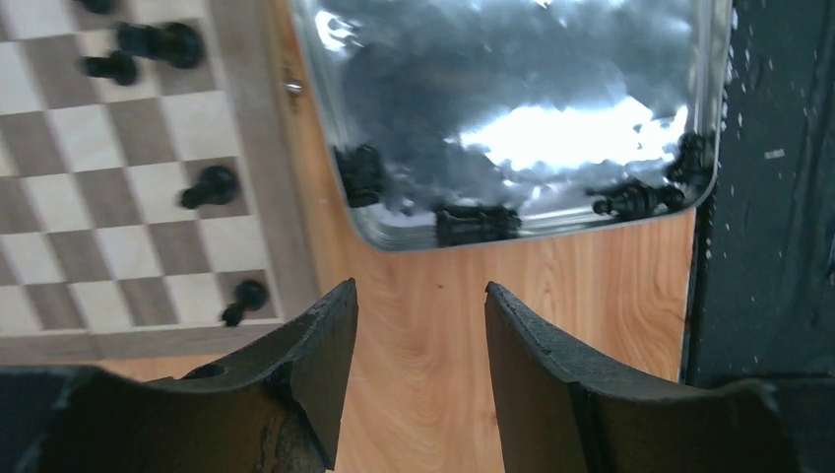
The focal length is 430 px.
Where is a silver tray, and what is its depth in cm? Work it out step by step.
Location: (511, 108)
Endpoints: (323, 125), (719, 125)
Size in the image = 719 − 323 = 396 px
Actual size ≈ 19.6 cm
Distance from the camera = focal length × actual size / size in the image = 430 × 19.6 / 396 = 21.3 cm
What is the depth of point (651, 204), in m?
0.215
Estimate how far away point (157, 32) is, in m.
0.168
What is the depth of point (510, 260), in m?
0.246
